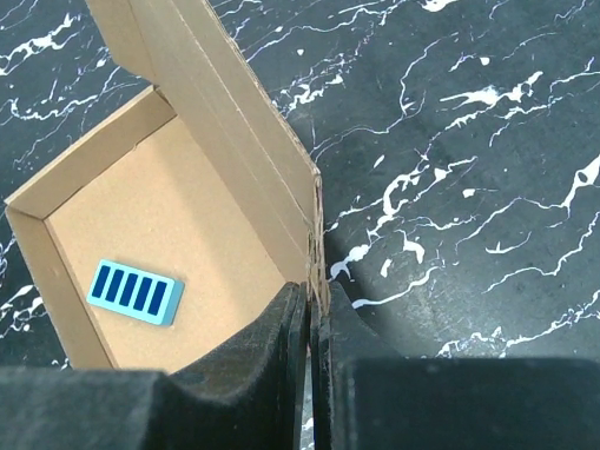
With the gripper fingers opening to 6 cm, is the small blue striped block at (129,291) too wide to fit between them? Write 1 for yes and 0 for no.
Answer:
0
In the picture, does the path from the small blue striped block at (129,291) to the box at (195,187) go down or up?
Answer:
Up
Picture the camera frozen in place: which way must the box at (195,187) move to reach the horizontal centre of the image?
Answer:
Right
